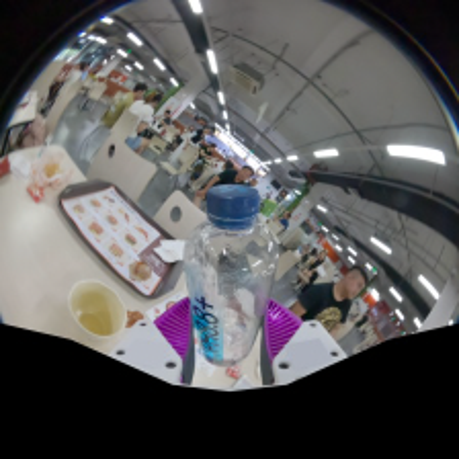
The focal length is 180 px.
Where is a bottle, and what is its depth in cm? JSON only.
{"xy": [230, 259], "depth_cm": 8.4}
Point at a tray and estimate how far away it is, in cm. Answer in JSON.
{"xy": [113, 201], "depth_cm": 50.3}
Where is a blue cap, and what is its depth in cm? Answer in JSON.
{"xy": [228, 205], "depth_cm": 8.3}
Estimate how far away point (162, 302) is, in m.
0.393
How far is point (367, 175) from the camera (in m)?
3.351
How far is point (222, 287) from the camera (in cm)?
8.4
